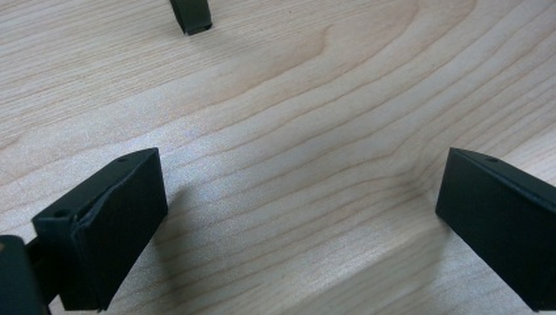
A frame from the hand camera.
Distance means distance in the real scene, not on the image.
- What is the direct line distance between the point at column 391, row 215 and the point at column 477, row 96? Tell me briefly.
- Close to 5.0 cm.
- The point at column 361, row 160: less than 10 cm from camera? True or false?
- true
- which is deeper the point at column 182, row 292 or the point at column 477, row 96
Tell me briefly.
- The point at column 477, row 96 is farther.
- Camera distance of the point at column 247, row 70? Tell me briefly.
- The depth is 9.0 cm.
- Work out how far the point at column 357, row 236 is from the camera's viewpoint. Tell me briefly.
- It's roughly 7.0 cm from the lens.
- i need the depth for the point at column 306, row 248
Tell me briefly.
- Its depth is about 6.9 cm.
- Check whether the distance from the camera to the point at column 391, row 215 exceeds 20 cm. True or false?
- false
